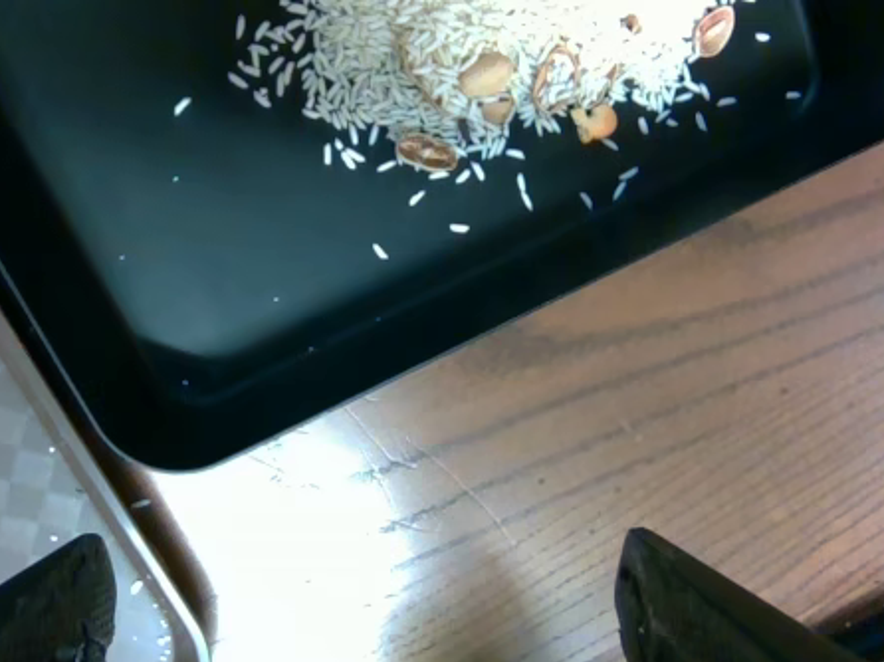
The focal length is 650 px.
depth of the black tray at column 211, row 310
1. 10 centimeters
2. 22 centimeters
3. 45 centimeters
2
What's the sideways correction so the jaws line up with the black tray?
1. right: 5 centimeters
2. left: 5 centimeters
2
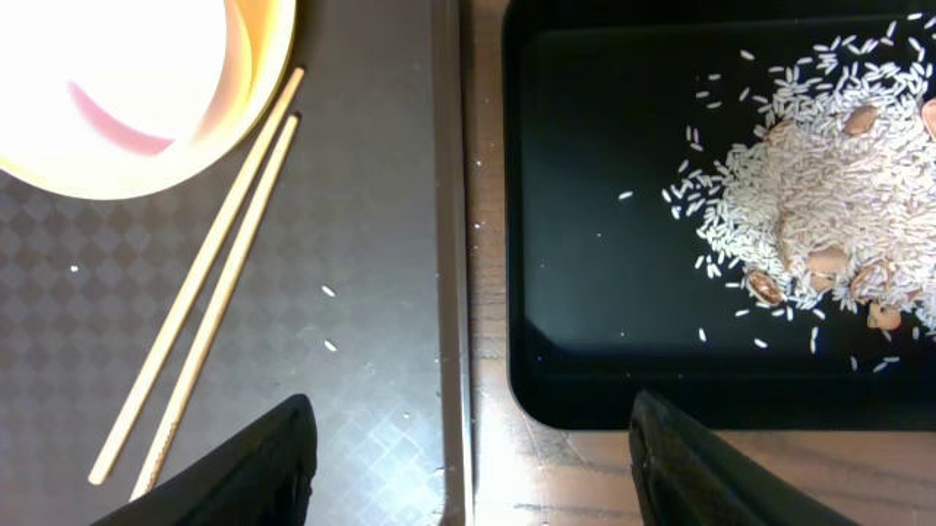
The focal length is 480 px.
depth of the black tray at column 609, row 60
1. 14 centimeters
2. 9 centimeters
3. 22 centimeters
3
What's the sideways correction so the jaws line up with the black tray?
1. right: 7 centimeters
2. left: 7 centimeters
1
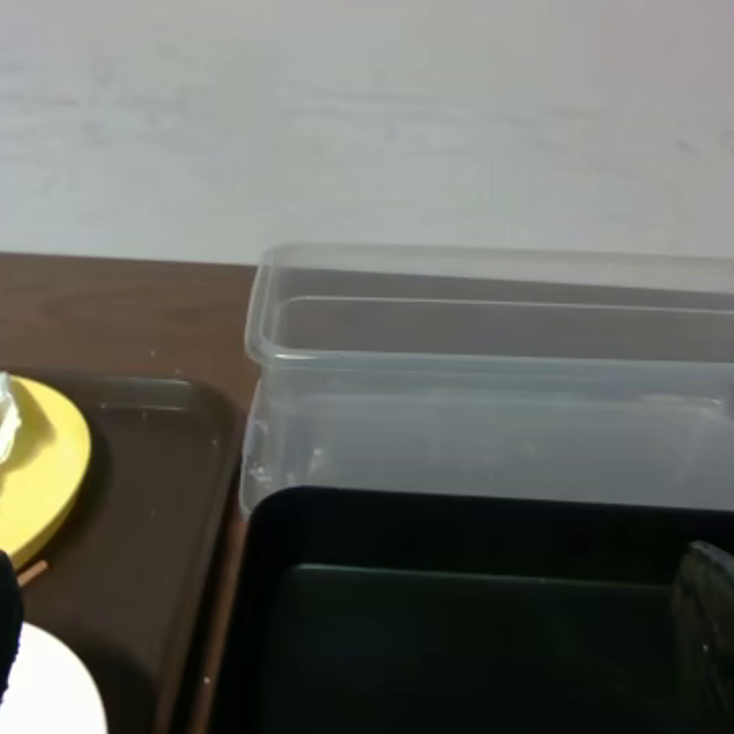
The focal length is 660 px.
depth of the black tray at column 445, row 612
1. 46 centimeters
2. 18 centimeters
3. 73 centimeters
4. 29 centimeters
4
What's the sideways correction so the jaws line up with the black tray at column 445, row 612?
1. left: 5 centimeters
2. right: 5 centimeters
2
